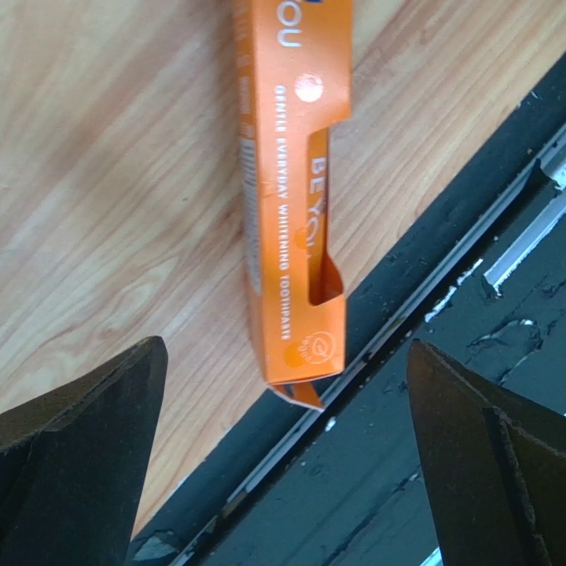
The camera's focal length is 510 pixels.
Depth-wise, along the approach, the orange carton @ column 293, row 32 lies in front of the fingers by 0.079 m.
